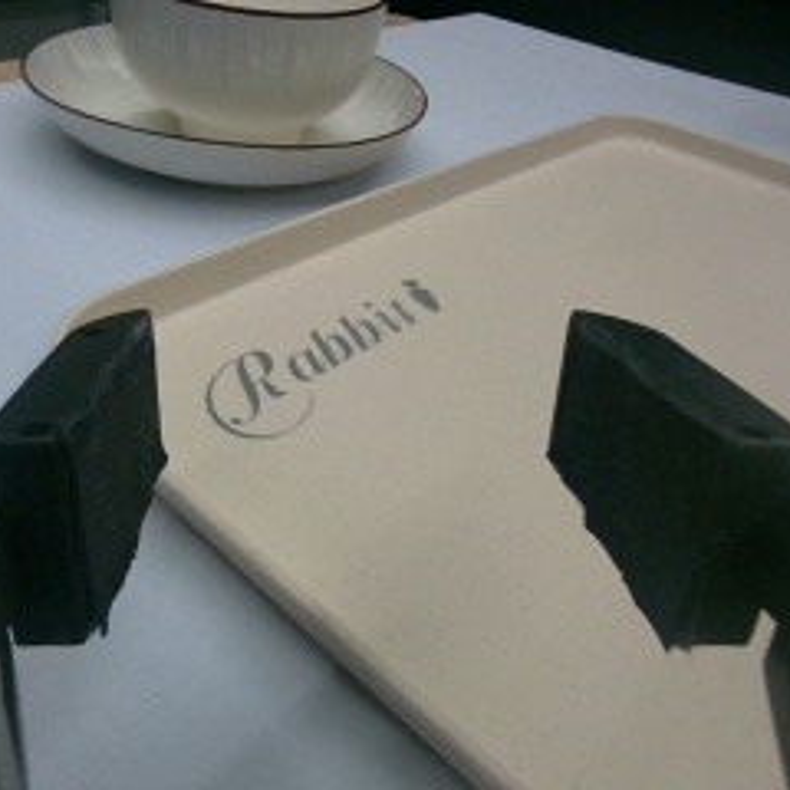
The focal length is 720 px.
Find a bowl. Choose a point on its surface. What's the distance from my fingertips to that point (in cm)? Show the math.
Where the fingertips would meet: pixel (341, 364), depth ≈ 10.8 cm
Bowl: pixel (248, 64), depth ≈ 26.4 cm
Ahead = object depth - fingertip depth = 26.4 - 10.8 = 15.6 cm
Right of the fingertips ≈ -2.7 cm
Down from the fingertips ≈ -11.8 cm
Distance = sqrt(ahead^2 + right^2 + down^2) = sqrt(15.6^2 + (-2.7)^2 + (-11.8)^2) = 19.7 cm
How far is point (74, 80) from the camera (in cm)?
34.2
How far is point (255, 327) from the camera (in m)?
0.225
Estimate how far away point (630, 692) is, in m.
0.142
